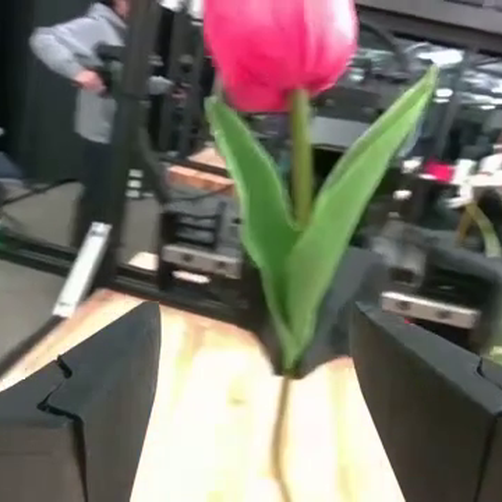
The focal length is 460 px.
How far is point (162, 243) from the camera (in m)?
0.262
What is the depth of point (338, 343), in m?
0.213
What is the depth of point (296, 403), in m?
0.556
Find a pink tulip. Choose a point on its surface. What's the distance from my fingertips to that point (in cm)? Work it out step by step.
Where the fingertips would meet: at (268, 324), depth ≈ 10.9 cm
Pink tulip: at (279, 41), depth ≈ 11.0 cm
Ahead = object depth − fingertip depth = 11.0 − 10.9 = 0.1 cm
Right of the fingertips ≈ 0.3 cm
Down from the fingertips ≈ -6.8 cm
Distance = √(ahead² + right² + down²) = √(0.1² + 0.3² + (-6.8)²) = 6.8 cm
